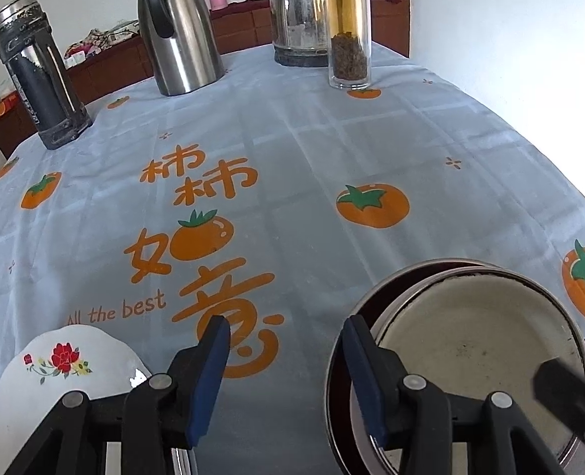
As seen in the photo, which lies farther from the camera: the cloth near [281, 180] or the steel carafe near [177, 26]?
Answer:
the steel carafe
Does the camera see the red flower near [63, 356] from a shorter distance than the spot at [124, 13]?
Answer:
yes
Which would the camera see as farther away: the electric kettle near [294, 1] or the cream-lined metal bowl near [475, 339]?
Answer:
the electric kettle
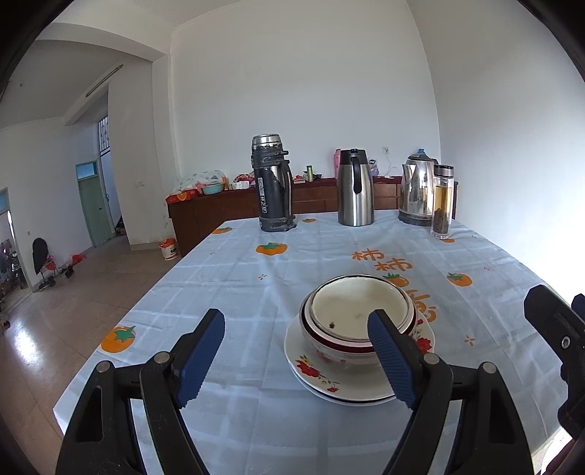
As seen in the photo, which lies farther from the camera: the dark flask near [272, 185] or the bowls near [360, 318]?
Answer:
the dark flask
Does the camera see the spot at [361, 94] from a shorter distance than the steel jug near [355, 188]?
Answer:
no
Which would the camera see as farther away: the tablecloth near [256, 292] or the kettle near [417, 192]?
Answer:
the kettle
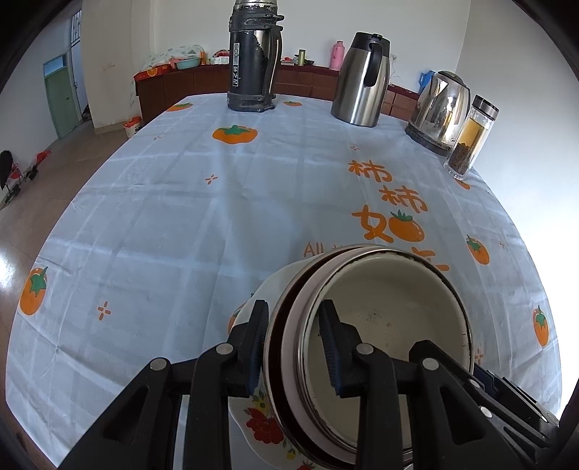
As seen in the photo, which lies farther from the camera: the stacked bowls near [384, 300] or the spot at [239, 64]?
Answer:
the spot at [239, 64]
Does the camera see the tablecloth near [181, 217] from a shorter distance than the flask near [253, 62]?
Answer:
yes
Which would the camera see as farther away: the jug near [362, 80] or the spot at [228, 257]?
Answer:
the jug near [362, 80]
